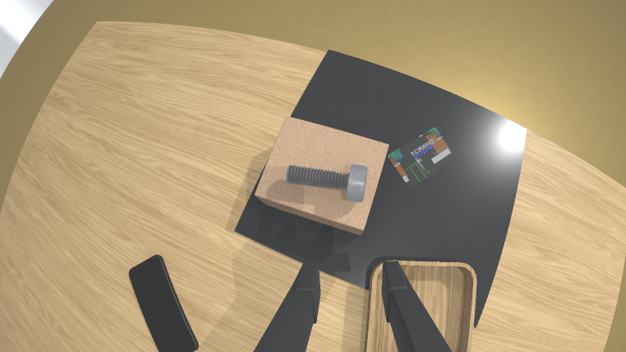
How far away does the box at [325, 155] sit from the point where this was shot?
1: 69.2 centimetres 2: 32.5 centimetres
2
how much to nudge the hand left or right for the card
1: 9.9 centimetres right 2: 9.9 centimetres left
1
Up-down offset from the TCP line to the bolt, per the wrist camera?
1.4 centimetres up
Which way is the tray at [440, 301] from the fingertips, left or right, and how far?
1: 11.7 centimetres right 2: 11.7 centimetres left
1
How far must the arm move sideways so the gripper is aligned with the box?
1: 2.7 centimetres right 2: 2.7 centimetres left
2
